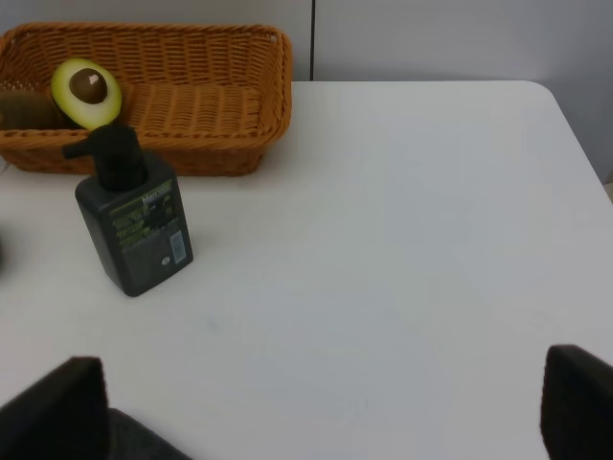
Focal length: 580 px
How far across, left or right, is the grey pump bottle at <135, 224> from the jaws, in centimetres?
12.3cm left.
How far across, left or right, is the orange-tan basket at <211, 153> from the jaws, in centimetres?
8.7cm left.
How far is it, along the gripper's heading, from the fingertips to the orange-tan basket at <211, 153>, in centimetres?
40.3cm.
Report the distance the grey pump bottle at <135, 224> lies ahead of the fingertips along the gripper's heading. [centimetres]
28.1cm.
